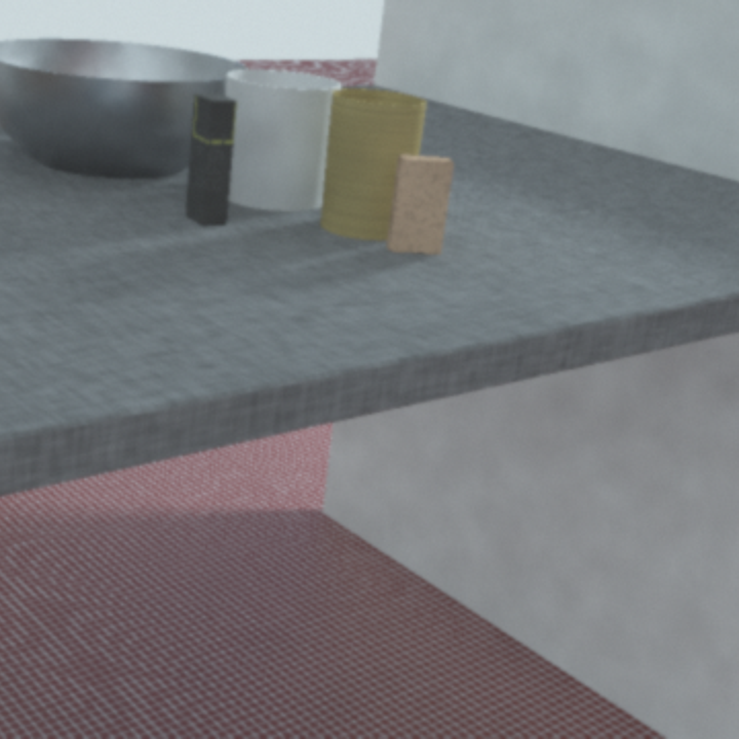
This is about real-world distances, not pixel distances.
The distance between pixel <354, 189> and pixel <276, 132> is 9 centimeters.
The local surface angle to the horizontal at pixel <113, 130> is 68 degrees.
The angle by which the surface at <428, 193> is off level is 90 degrees.
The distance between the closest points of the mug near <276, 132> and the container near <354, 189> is 2 centimeters.
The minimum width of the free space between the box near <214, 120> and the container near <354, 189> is 7 centimeters.
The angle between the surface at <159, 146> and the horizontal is 57 degrees.
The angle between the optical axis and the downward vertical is 70 degrees.
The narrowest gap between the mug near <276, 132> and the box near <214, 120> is 4 centimeters.
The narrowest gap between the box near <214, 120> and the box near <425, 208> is 11 centimeters.
